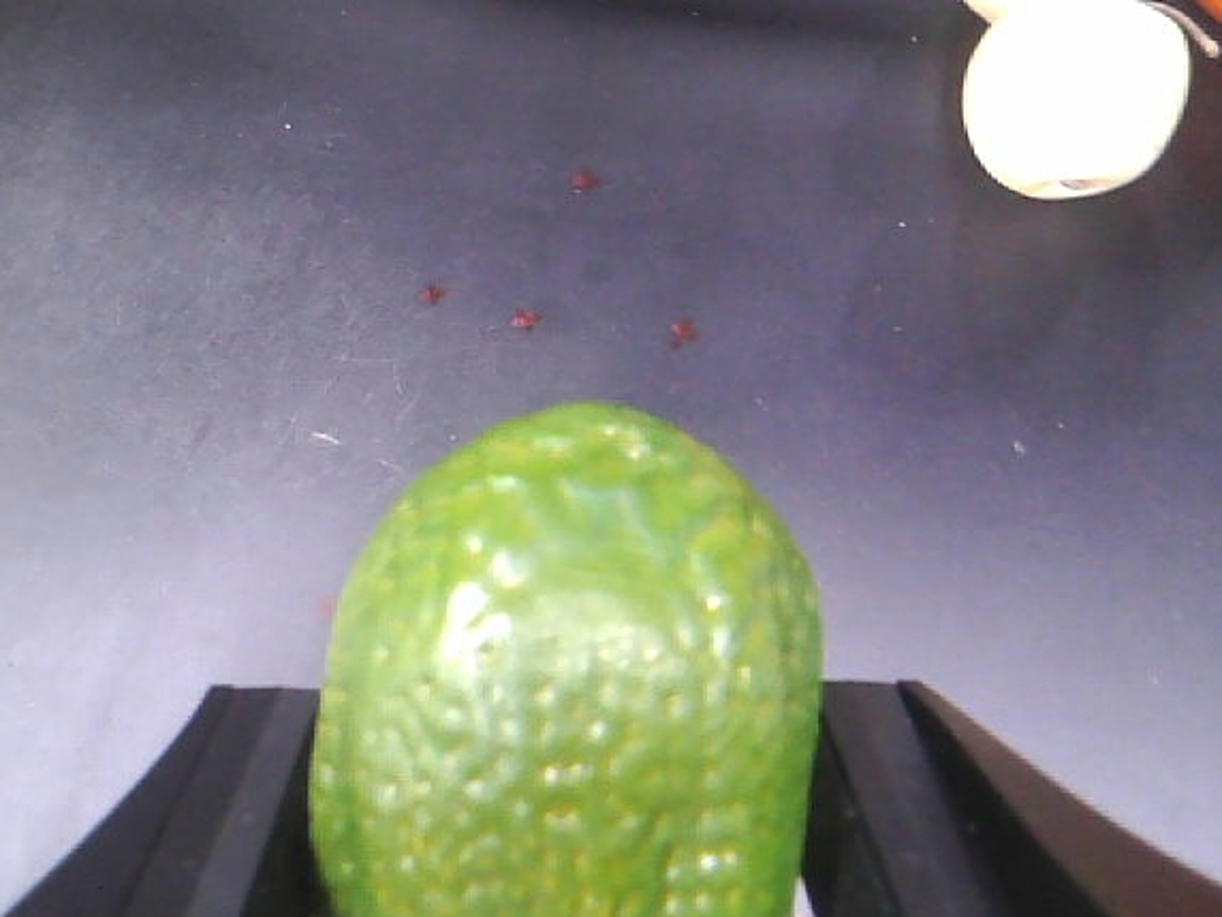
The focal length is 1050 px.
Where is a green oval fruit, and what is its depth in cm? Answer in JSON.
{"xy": [571, 700], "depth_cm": 8.9}
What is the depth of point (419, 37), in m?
0.552
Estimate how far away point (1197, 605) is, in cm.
40.2
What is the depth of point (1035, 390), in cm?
44.1
